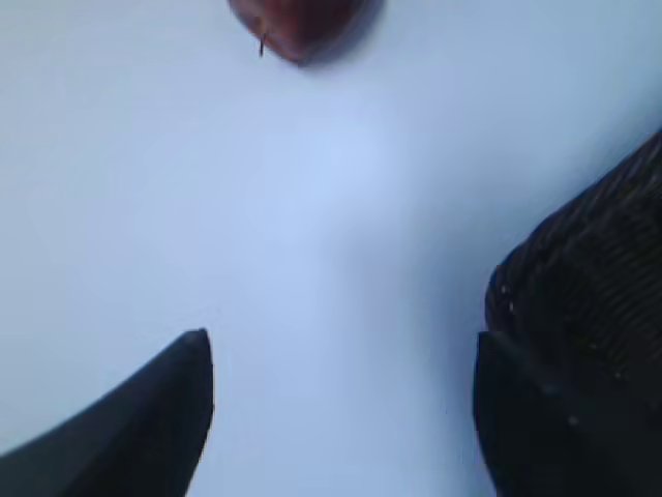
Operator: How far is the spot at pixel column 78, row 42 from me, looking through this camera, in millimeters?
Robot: 348 mm
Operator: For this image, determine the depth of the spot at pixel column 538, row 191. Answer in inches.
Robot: 13.1 in
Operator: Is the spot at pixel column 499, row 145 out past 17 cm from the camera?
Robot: yes
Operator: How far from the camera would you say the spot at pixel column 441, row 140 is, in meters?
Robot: 0.337 m
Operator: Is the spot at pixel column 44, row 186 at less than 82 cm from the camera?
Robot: yes
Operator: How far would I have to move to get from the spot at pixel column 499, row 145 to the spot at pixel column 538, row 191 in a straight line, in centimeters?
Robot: 3.9 cm
